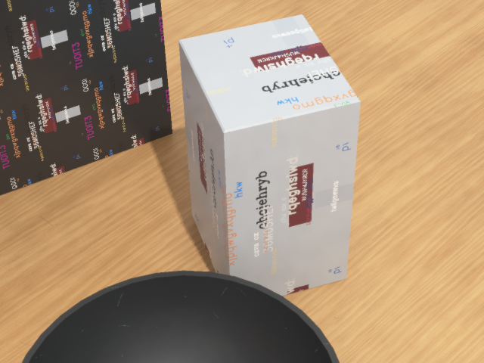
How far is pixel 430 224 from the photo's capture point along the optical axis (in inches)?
22.06

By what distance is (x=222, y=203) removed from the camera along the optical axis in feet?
1.553

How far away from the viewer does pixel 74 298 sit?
527mm

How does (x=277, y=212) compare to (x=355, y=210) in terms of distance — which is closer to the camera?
(x=277, y=212)

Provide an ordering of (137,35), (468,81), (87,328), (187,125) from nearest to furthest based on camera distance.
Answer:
(87,328)
(187,125)
(137,35)
(468,81)

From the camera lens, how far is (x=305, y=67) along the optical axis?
1.528ft

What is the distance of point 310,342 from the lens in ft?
1.457

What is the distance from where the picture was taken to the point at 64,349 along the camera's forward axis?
1.480ft

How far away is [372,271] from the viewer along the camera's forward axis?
1.759 feet

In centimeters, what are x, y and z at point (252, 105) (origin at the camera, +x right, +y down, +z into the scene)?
(0.5, -3.4, 44.6)

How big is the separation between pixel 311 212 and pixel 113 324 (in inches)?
4.32

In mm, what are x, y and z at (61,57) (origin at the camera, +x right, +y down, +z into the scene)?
(-98, -68, 544)

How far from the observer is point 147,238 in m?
0.557

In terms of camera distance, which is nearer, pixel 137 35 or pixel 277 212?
pixel 277 212

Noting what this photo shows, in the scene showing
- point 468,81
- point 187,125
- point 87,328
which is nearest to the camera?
point 87,328

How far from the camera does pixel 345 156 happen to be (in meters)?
0.469

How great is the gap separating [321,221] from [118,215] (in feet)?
0.439

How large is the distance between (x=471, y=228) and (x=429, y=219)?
0.024 meters

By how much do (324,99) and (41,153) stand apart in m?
0.203

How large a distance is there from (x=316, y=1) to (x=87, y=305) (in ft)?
1.158

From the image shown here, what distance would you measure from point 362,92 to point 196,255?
0.572ft

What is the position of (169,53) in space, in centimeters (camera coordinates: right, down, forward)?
(-4.9, -8.8, 68.2)

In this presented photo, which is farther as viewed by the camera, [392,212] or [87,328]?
[392,212]
